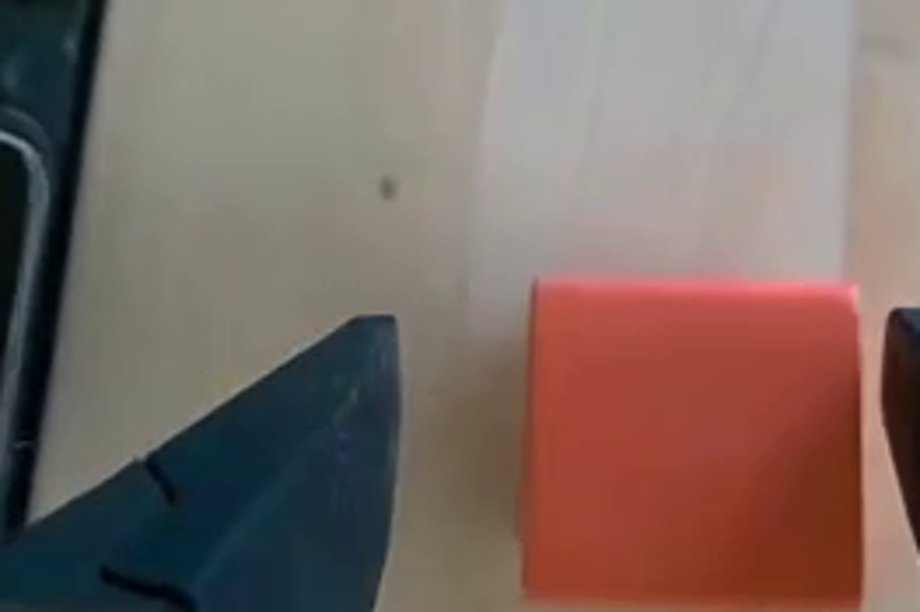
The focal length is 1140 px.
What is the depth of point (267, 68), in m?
0.14
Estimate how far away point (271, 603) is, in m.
0.07
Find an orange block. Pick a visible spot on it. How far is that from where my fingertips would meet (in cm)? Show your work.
Where the fingertips would meet: pixel (657, 357), depth ≈ 10.9 cm
Orange block: pixel (690, 428), depth ≈ 10.3 cm
Forward = object depth − fingertip depth = 10.3 − 10.9 = -0.6 cm
Right of the fingertips ≈ 0.3 cm
Down from the fingertips ≈ 0.6 cm
Straight-line distance = √(forward² + right² + down²) = √((-0.6)² + 0.3² + 0.6²) = 0.9 cm
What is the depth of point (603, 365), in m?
0.10
